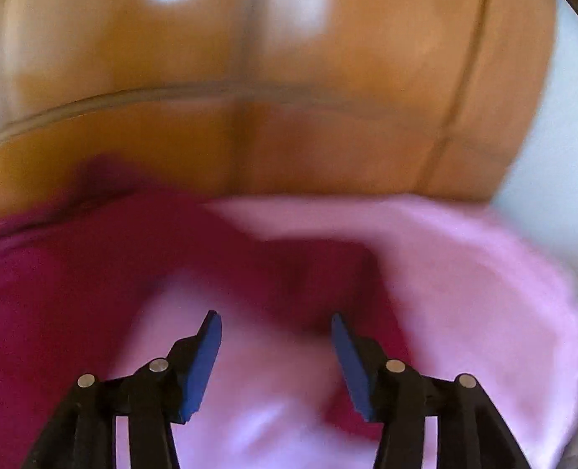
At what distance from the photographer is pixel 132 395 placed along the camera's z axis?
54mm

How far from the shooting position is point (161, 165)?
36.9 cm

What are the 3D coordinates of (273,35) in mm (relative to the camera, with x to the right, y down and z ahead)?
(-15, -247, 249)

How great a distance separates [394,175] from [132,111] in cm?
48.5

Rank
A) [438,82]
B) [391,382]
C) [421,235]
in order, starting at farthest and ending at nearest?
1. [421,235]
2. [438,82]
3. [391,382]

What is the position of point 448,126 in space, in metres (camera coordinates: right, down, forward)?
(0.310, -0.216, 0.400)

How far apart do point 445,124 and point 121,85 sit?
21.01 inches

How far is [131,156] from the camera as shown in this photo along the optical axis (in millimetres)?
337

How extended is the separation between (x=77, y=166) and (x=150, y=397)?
42.6 centimetres

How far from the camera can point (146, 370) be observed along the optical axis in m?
0.067

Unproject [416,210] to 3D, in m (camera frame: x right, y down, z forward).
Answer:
(0.281, -0.056, 0.522)

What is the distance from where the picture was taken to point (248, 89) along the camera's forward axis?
308mm

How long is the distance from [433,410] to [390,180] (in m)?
0.508

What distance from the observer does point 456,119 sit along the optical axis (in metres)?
0.386

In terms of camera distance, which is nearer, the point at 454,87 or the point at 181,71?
the point at 181,71

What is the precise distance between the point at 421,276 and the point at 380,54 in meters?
0.339

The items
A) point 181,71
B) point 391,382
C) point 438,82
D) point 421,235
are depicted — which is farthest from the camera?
point 421,235

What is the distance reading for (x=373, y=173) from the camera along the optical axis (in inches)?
19.09

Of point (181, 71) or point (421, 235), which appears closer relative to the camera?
point (181, 71)

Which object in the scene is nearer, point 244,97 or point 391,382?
point 391,382

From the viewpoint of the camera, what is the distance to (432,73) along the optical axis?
306 millimetres

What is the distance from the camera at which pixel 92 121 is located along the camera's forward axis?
0.868 ft

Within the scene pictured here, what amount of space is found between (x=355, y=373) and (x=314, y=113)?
361 millimetres
